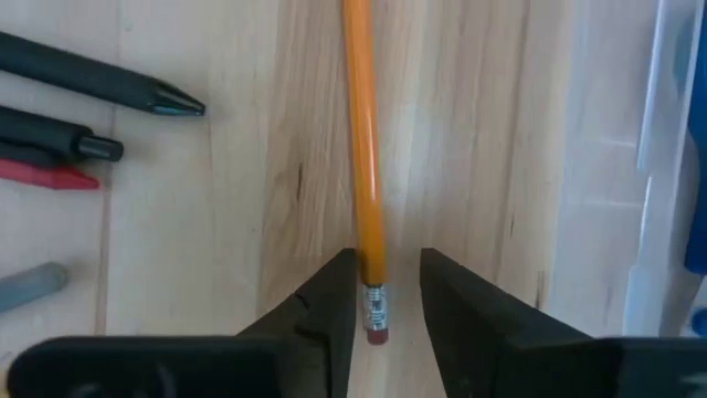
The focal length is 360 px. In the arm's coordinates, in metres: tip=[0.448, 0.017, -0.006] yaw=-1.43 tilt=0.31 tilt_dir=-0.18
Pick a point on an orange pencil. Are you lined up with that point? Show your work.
Orange pencil: at (361, 51)
Spot straight below the gripper: (389, 261)
Error right in the picture ≈ -0.008 m
Error up in the picture ≈ 0.062 m
Picture right, in the arm's axes = (cos(yaw), sin(yaw)) = (cos(-1.43), sin(-1.43)) = (0.140, -0.990)
Picture up, in the arm's axes = (-sin(yaw), cos(yaw)) = (0.990, 0.140)
Move = error right × picture right + error up × picture up = -0.008 × (0.140, -0.990) + 0.062 × (0.990, 0.140) = (0.060, 0.017) m
New position = tip + move = (0.448, 0.017) + (0.060, 0.017) = (0.508, 0.034) m
Length of the move = √(0.060² + 0.017²) = 0.062 m
Lined up (within 0.02 m)? 0.062 ≥ 0.02, so no
